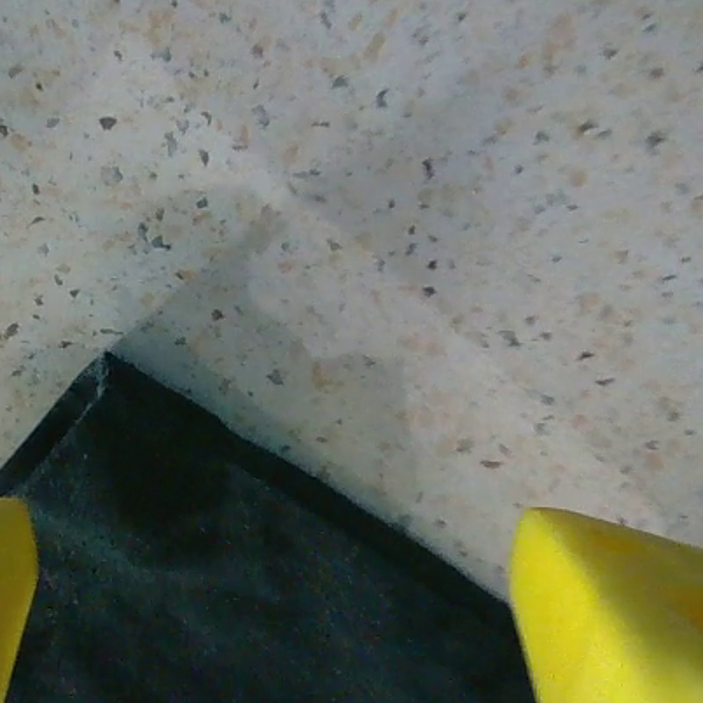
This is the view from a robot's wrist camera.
How should I move, left or right, to get my gripper in line with the black cloth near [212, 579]?
Answer:
left
As the gripper's camera sees it, which way, up or down, to aim at the black cloth?
Answer:
down
